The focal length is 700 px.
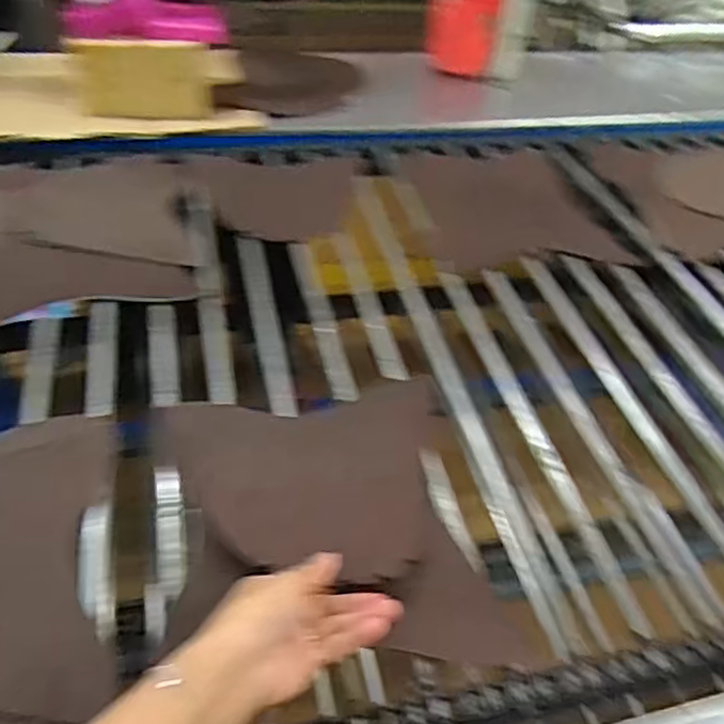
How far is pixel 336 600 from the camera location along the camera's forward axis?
0.48 metres

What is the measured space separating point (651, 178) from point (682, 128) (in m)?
0.19

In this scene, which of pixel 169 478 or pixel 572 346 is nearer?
pixel 169 478

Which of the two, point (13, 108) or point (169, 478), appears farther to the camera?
point (13, 108)

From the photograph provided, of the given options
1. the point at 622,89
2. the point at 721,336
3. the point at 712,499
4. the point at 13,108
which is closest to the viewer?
the point at 712,499

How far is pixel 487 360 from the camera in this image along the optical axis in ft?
2.46

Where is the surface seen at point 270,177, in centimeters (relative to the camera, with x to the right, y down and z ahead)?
(-12.8, -25.9, 98.3)

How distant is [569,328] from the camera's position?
0.80 m

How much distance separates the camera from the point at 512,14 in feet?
3.94

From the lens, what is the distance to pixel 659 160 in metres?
1.11

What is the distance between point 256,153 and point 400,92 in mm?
408

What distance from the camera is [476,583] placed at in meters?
0.55

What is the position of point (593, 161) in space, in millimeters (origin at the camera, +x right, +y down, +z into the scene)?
(374, -324, 1131)

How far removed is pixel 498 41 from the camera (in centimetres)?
122.2

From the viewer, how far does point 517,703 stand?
488 mm

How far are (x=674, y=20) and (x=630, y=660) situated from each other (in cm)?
148.6

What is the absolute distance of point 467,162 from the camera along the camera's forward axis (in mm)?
1040

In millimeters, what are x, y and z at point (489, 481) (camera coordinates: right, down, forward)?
(116, 108, 637)

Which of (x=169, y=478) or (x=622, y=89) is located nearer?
(x=169, y=478)

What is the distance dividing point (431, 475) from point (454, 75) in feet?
3.01

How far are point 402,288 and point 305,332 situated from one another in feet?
0.47

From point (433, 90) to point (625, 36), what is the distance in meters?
0.54

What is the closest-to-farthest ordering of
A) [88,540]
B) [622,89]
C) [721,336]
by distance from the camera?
[88,540]
[721,336]
[622,89]
